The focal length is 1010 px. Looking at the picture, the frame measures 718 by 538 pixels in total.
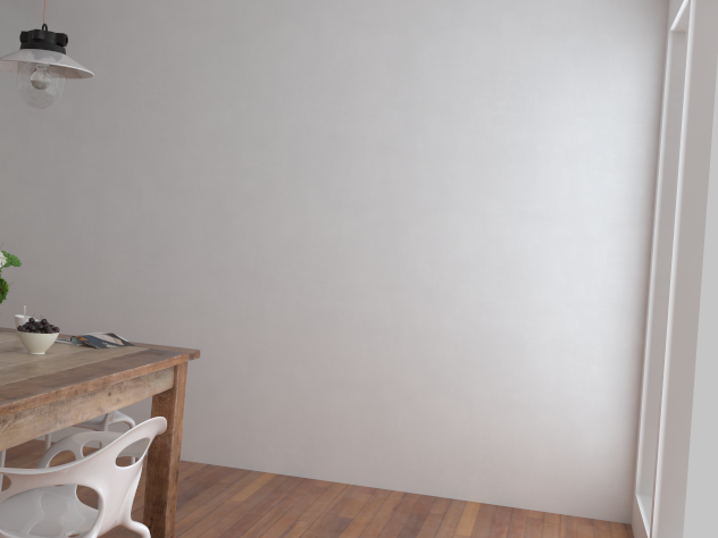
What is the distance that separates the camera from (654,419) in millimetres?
4641

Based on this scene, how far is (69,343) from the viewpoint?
3.84 m

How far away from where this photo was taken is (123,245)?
5267 mm

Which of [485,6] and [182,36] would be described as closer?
[485,6]

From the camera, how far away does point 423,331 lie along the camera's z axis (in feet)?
16.3

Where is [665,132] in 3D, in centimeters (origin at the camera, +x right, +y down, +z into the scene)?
(138, -62, 460)

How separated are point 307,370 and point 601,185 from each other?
1.69 meters

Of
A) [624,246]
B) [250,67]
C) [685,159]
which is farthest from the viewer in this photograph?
[250,67]

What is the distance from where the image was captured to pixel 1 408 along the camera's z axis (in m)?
2.56

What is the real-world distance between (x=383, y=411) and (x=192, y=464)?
1023 millimetres

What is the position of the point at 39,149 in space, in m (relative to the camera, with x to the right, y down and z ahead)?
(-1.74, -0.65, 5.35)

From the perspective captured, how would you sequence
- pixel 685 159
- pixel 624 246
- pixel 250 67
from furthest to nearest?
pixel 250 67 → pixel 624 246 → pixel 685 159

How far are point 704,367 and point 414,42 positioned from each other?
8.76ft

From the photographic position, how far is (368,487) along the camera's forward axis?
16.5ft

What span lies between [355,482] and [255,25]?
2.36m

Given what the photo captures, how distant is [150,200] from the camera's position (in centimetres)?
523

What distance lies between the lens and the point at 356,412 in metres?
5.04

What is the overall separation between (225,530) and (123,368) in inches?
42.8

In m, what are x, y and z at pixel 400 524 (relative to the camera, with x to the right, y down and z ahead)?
(0.18, 1.10, 4.43)

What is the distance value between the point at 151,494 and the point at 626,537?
210 centimetres

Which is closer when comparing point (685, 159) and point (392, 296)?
point (685, 159)

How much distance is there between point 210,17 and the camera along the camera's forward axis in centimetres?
514

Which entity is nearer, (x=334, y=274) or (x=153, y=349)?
(x=153, y=349)
